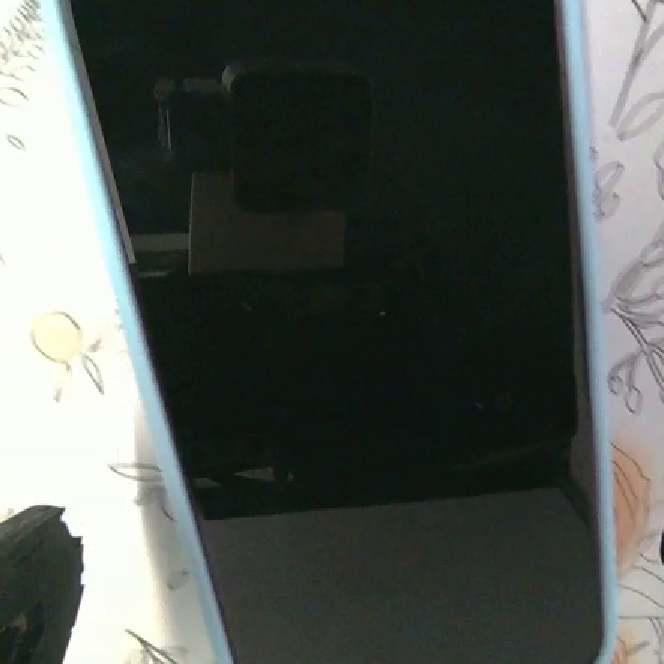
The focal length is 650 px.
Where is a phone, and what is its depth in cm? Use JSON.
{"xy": [329, 92], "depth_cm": 9.5}
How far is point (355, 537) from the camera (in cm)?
11.5
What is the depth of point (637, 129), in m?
0.114
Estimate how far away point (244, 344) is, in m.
0.104
